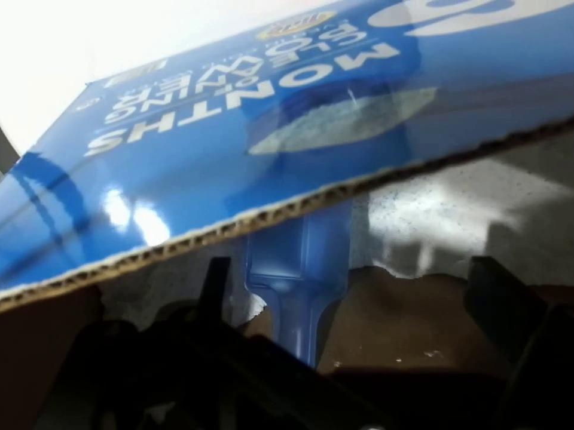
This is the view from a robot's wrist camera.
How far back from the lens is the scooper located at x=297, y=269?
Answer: In this image, the depth of the scooper located at x=297, y=269 is roughly 253 mm.
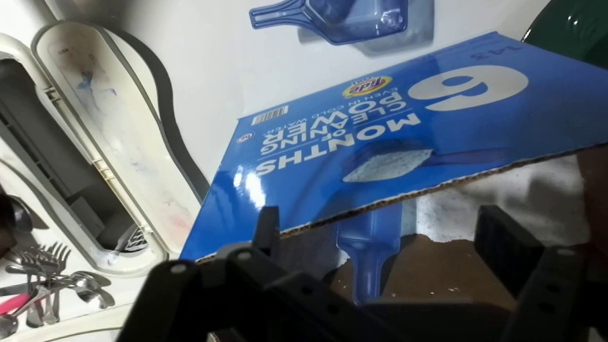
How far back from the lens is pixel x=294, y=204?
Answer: In this image, the depth of pixel x=294, y=204 is roughly 211 mm.
